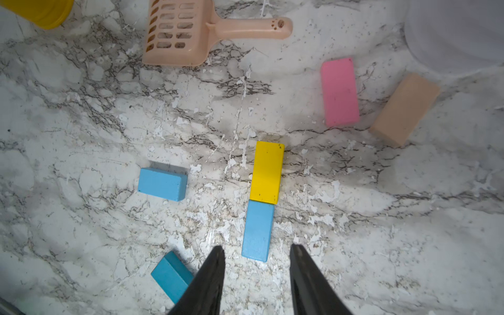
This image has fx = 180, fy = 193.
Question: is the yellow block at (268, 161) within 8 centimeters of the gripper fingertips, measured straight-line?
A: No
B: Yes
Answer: A

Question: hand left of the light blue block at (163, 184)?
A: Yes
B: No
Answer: B

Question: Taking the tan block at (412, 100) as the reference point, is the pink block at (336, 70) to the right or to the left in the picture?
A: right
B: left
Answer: B

